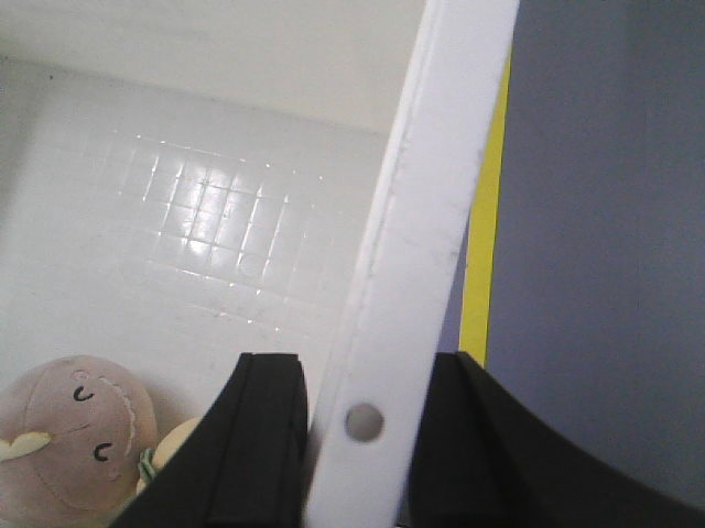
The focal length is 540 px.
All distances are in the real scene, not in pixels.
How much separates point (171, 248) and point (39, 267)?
94mm

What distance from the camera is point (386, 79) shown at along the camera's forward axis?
10.58 inches

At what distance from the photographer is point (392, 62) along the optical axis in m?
0.249

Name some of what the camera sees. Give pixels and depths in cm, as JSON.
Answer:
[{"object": "pink plush toy", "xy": [67, 439], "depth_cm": 27.3}]

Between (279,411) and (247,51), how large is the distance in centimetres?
23.1

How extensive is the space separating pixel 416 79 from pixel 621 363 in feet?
3.840

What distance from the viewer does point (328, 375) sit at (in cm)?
8.1

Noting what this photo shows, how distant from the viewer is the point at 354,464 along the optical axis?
76mm

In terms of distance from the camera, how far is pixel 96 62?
0.341 metres

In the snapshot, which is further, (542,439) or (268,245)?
(268,245)

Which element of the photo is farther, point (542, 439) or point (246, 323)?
point (246, 323)

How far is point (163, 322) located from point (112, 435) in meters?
0.078

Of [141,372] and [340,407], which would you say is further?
[141,372]

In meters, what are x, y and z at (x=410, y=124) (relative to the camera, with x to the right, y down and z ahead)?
(0.009, -0.019, 0.084)

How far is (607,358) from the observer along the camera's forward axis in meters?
1.103

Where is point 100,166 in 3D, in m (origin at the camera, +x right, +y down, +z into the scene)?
(-0.166, -0.053, 0.362)

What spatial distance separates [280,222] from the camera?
13.12 inches

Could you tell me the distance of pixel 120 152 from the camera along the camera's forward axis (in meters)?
0.360
